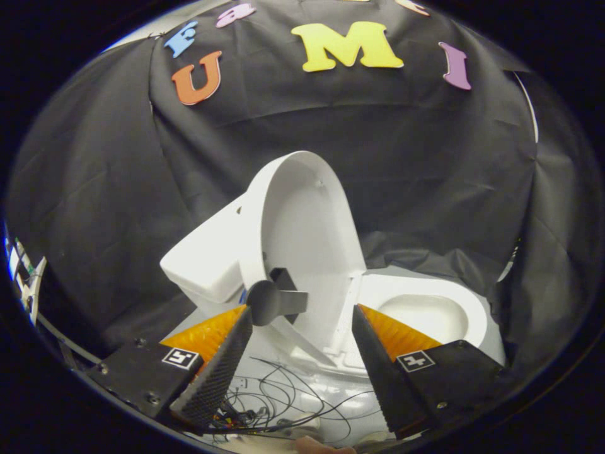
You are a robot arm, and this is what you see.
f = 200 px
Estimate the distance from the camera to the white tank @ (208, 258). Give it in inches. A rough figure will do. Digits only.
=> 9
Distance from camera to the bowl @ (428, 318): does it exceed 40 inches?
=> No.
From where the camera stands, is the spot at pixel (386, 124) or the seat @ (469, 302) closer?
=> seat @ (469, 302)
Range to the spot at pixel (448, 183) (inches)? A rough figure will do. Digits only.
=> 29
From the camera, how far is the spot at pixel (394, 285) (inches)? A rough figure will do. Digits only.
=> 19
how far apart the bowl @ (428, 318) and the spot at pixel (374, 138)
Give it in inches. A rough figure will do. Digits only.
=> 31
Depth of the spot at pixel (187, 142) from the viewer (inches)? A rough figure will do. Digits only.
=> 33
